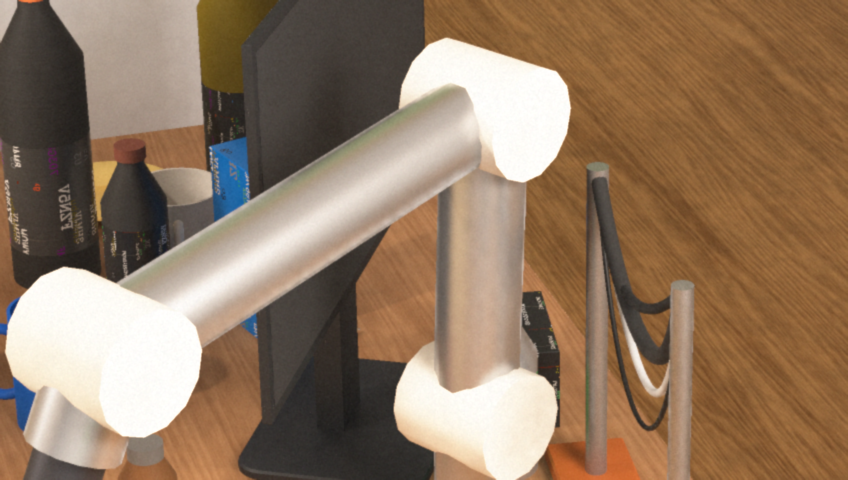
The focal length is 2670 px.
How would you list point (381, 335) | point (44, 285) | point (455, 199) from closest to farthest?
point (44, 285)
point (455, 199)
point (381, 335)

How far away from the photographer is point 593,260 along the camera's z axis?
218.8cm

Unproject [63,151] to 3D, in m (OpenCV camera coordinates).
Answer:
(-0.350, -0.086, 2.589)

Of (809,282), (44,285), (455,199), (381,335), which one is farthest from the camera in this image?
(809,282)

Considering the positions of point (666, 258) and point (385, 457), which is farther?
point (666, 258)

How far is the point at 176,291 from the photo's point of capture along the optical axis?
1.773 m

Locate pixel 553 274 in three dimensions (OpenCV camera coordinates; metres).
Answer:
(0.204, 0.054, 4.213)

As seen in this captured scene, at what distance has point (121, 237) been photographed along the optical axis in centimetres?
250.9

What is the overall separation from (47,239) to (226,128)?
0.225 m

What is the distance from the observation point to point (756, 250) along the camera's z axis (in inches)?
168.28

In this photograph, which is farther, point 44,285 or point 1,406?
point 1,406

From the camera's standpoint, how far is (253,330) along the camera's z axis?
8.365ft

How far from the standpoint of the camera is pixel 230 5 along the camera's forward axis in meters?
2.666

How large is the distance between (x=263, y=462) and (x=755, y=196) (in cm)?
226.8

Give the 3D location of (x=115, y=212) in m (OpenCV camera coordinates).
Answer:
(-0.289, -0.026, 2.500)

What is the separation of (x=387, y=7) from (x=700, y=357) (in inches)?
67.19

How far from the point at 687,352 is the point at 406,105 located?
27.9 centimetres

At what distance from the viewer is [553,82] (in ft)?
6.543

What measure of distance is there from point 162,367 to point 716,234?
105.12 inches

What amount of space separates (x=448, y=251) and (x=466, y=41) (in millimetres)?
3116

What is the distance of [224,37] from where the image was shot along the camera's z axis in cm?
267.5

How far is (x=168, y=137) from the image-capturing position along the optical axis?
2993 millimetres

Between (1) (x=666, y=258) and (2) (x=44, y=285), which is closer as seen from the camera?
(2) (x=44, y=285)
